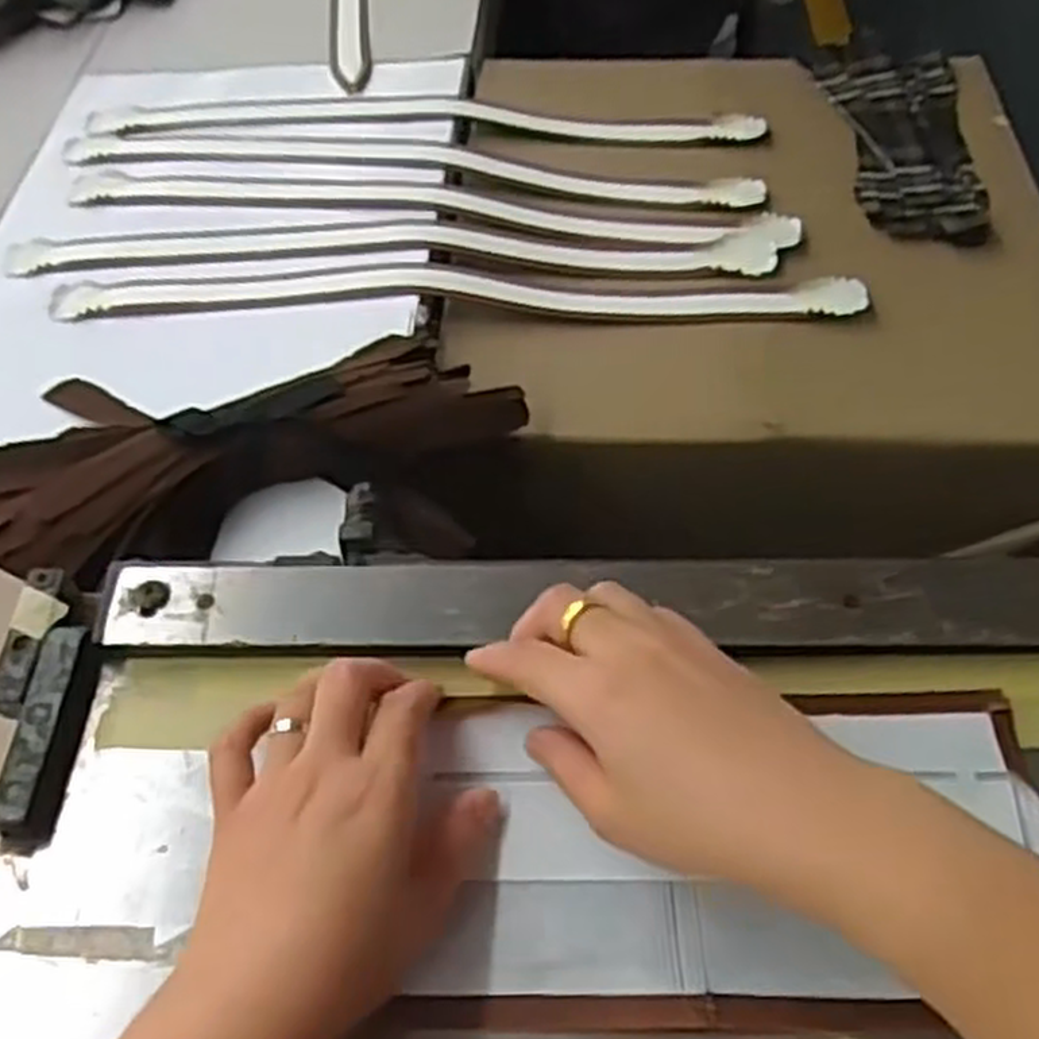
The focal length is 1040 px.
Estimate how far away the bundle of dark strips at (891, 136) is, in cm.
83.6
